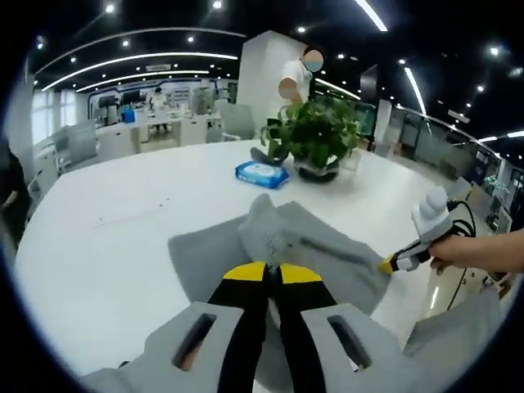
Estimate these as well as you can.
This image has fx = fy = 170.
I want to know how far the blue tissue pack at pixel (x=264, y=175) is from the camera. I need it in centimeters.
56.6 centimeters
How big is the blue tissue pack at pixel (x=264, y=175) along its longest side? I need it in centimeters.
18.5 centimeters
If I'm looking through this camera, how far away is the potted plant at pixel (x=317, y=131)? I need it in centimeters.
54.4 centimeters
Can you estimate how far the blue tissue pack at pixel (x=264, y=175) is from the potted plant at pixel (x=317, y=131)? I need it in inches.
9.1 inches
